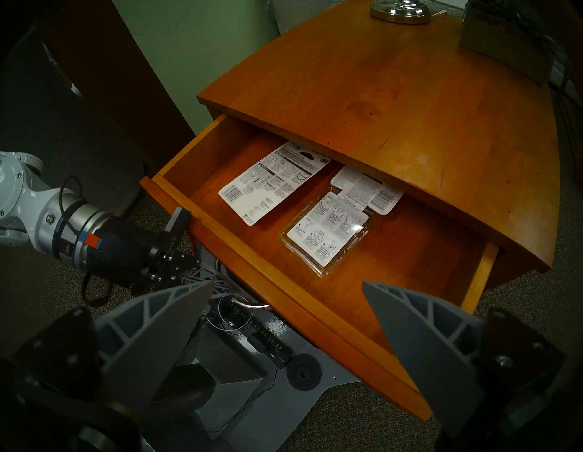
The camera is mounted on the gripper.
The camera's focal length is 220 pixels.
Give the depth of the packs at (324, 230) relative to the camera. Measure in cm. No need to be exact.
Answer:
30
what is distance between the spot at (143, 131) and the packs at (324, 230)
Measure in cm. No need to be exact.
Answer:
66
Say the depth of the drawer at (283, 299). Measure in cm. No need to be exact.
Answer:
22
For this image, determine the depth of the spot at (143, 131). Measure in cm. No need to be exact.
Answer:
63
Based on this photo, what's the distance between the spot at (227, 424) and the drawer at (283, 299)? Measure in cm. No need to be exact.
Answer:
62
Depth to the spot at (148, 88), please. Measure in cm. No need to be exact.
Answer:
58
camera distance: the spot at (237, 217) less than the spot at (227, 424)? True or false?
Answer:
true
Is the spot at (85, 230) more in the foreground than the spot at (246, 42)? True or false?
Answer:
true
